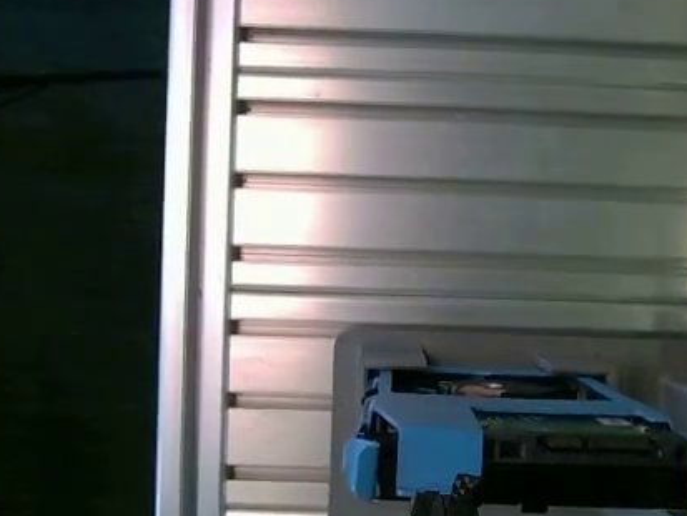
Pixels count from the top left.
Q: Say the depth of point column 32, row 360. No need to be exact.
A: It's about 1209 mm away.
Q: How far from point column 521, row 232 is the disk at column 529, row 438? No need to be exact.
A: About 171 mm apart.
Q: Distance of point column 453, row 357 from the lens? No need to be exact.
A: Looks like 350 mm.
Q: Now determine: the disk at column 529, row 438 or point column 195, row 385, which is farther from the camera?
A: The farther one is point column 195, row 385.
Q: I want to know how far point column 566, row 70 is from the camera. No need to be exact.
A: 351 mm or so.
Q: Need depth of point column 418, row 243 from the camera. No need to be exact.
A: Estimated at 357 mm.
